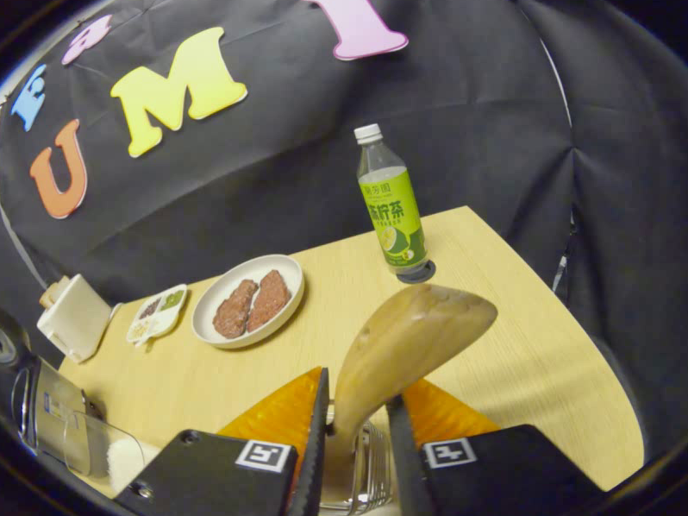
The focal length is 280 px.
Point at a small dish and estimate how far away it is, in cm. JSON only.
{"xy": [158, 312], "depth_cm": 45.9}
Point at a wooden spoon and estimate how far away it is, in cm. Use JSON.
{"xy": [401, 351], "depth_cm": 7.4}
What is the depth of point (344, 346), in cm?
29.0
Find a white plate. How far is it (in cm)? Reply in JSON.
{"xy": [247, 300], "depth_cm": 41.0}
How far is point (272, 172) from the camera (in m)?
0.555
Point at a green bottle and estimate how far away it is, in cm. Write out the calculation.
Position in the image: (390, 204)
Edge pixels: (368, 212), (415, 196)
Size in pixels = sqrt((415 - 368)^2 + (212 - 196)^2) = 50 px
Physical size ≈ 5.7 cm
Distance = focal length * physical size / size in pixels = 280 * 5.7 / 50 = 31.9 cm
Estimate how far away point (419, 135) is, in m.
0.519
